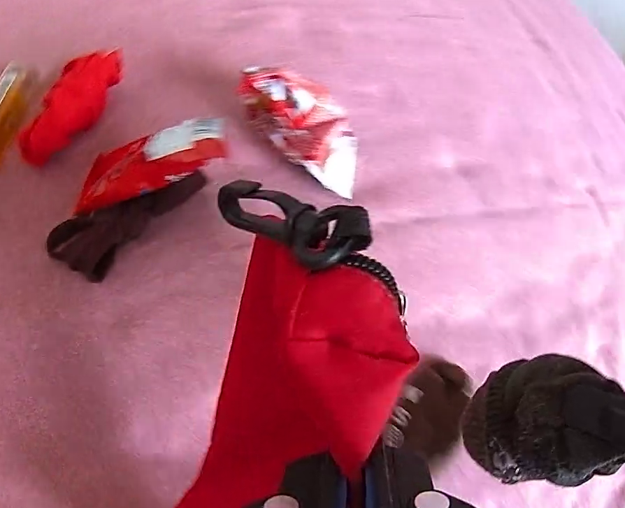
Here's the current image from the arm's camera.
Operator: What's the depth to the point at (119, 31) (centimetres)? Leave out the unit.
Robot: 32.3
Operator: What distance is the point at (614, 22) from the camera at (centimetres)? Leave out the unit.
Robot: 133.3
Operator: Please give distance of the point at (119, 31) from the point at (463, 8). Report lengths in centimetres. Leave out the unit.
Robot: 44.2
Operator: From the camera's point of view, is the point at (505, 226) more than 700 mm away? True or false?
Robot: false
